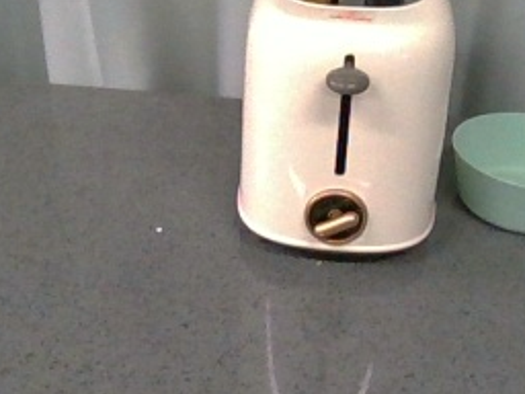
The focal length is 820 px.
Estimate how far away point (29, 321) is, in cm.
49.5
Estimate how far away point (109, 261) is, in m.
0.548
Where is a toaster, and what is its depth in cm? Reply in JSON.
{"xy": [347, 76], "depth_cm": 45.4}
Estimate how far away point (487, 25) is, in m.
0.721
